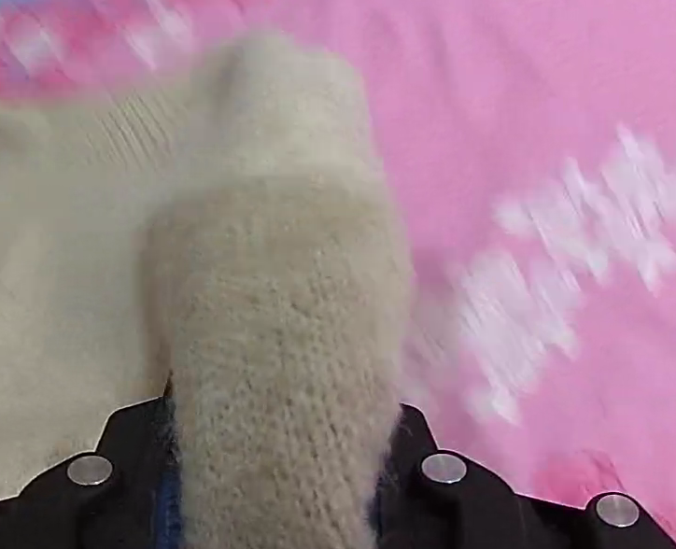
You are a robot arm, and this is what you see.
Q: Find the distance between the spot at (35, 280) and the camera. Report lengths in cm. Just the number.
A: 23.1
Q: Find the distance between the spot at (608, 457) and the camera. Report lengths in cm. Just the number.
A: 19.2
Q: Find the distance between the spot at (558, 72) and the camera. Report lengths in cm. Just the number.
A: 24.3
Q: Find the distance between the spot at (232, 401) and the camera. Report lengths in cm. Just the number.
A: 8.9
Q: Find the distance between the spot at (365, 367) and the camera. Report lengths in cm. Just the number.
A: 9.3
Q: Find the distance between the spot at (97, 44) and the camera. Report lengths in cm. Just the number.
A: 28.6
